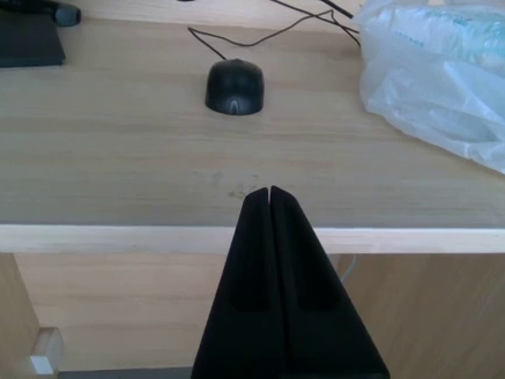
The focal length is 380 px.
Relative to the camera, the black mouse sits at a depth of 332 mm.
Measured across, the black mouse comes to 51 mm.
